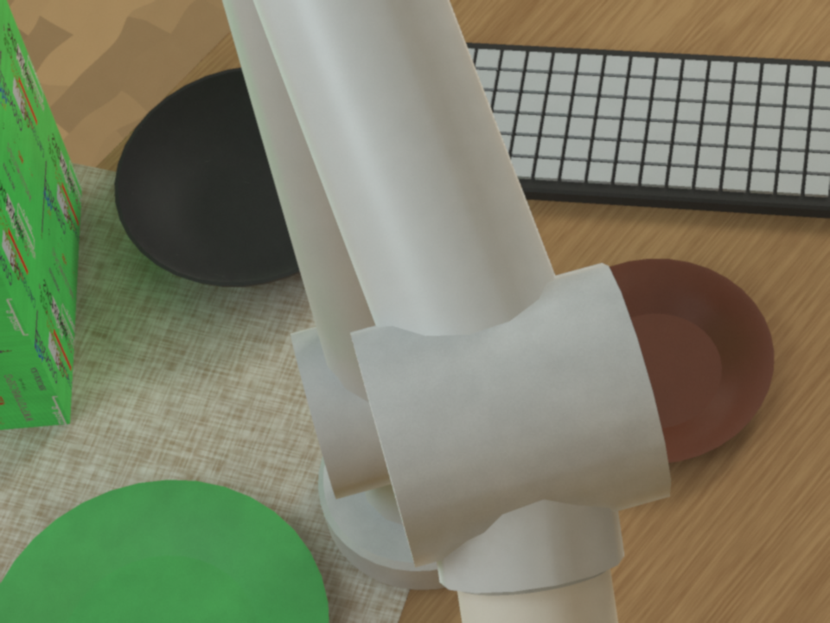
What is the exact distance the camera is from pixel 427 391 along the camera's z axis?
1100 millimetres

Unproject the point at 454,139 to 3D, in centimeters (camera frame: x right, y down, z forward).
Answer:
(1.7, -7.4, 112.6)

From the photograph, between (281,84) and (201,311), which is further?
(201,311)

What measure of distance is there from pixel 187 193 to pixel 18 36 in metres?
0.198

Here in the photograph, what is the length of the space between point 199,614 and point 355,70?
2.198ft

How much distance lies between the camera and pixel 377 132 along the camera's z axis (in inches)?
44.24

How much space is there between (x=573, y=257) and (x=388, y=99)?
0.722 metres

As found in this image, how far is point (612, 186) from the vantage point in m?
1.844

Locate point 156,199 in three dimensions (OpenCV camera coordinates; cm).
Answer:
(-18.7, -8.1, 188.3)

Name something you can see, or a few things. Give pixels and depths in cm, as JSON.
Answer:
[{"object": "keyboard", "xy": [662, 127], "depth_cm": 186.3}]

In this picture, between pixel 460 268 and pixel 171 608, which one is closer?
pixel 460 268

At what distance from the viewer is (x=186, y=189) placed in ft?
6.225

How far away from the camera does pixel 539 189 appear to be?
6.074ft

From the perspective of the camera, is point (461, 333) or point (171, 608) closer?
point (461, 333)

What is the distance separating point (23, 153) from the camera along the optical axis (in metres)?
1.742

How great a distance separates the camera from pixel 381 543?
66.51 inches

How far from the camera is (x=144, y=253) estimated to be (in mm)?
1826

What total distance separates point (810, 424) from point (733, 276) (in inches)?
5.06
